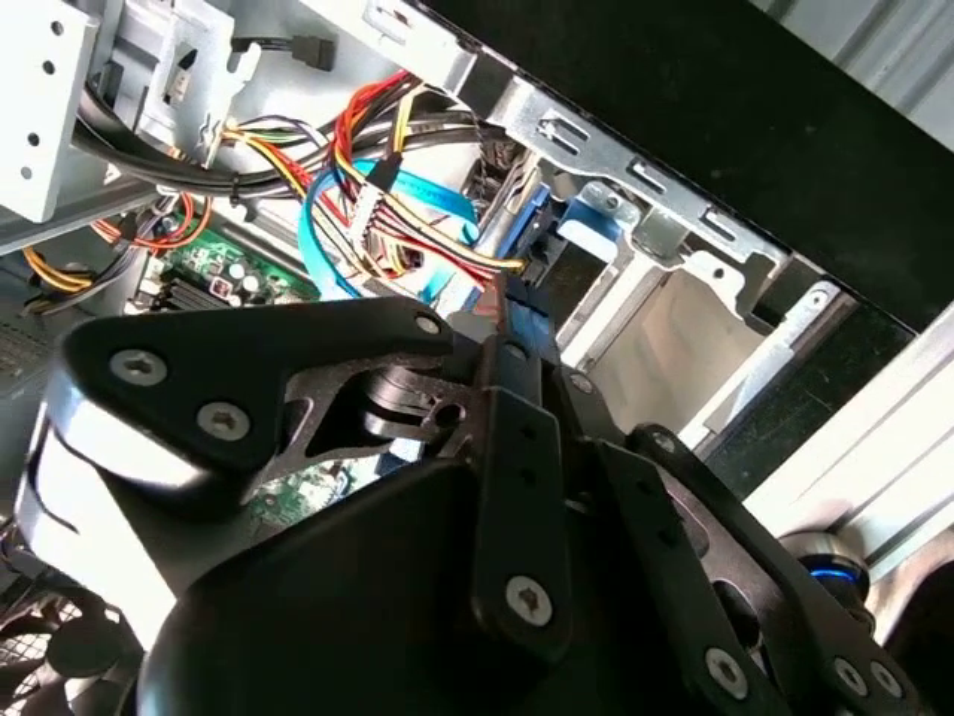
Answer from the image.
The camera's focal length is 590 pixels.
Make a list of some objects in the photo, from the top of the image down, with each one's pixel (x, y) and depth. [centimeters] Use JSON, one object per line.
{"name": "black cable connector", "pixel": [315, 52], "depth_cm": 28.9}
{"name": "black cable connector", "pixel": [128, 224], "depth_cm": 28.5}
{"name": "green circuit board", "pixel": [228, 270], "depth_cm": 33.1}
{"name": "multicolored wire bundle", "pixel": [69, 288], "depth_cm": 29.9}
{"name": "green circuit board", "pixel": [289, 500], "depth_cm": 40.2}
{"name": "black cooling fan", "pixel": [90, 661], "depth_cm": 32.8}

